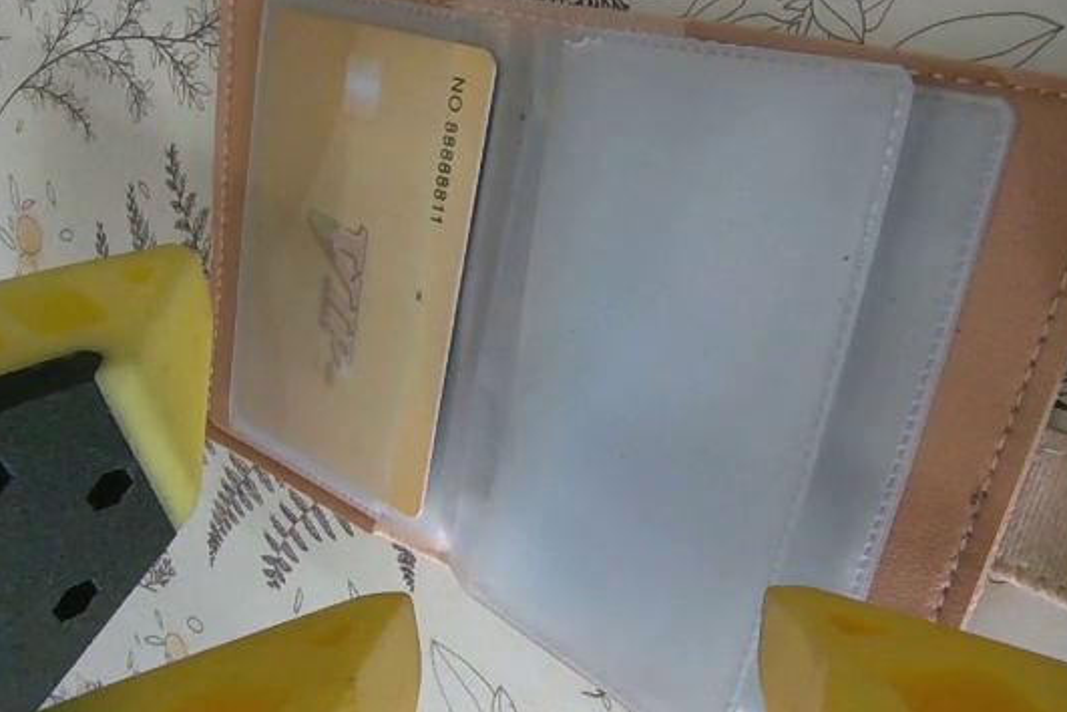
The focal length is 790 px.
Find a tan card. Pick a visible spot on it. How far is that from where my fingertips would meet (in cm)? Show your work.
Where the fingertips would meet: pixel (590, 628), depth ≈ 9.3 cm
Tan card: pixel (370, 113), depth ≈ 13.9 cm
Forward = object depth − fingertip depth = 13.9 − 9.3 = 4.6 cm
Right of the fingertips ≈ -3.8 cm
Down from the fingertips ≈ -7.4 cm
Distance = √(forward² + right² + down²) = √(4.6² + (-3.8)² + (-7.4)²) = 9.5 cm
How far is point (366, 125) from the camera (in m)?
0.140
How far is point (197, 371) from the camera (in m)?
0.121
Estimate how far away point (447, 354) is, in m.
0.138
